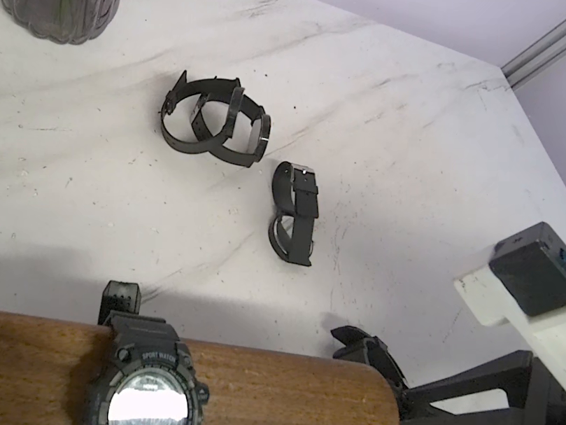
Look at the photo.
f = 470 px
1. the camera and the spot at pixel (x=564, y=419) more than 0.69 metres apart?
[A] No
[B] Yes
A
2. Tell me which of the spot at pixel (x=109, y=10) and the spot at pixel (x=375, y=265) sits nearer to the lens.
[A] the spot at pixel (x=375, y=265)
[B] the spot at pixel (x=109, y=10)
B
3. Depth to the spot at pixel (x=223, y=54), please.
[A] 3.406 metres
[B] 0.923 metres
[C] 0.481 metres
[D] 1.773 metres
C
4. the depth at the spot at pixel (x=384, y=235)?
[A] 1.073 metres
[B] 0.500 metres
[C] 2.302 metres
B
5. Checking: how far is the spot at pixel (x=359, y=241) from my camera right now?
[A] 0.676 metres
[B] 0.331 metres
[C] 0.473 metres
C
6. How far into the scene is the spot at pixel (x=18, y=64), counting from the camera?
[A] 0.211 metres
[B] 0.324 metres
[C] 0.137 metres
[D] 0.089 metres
B
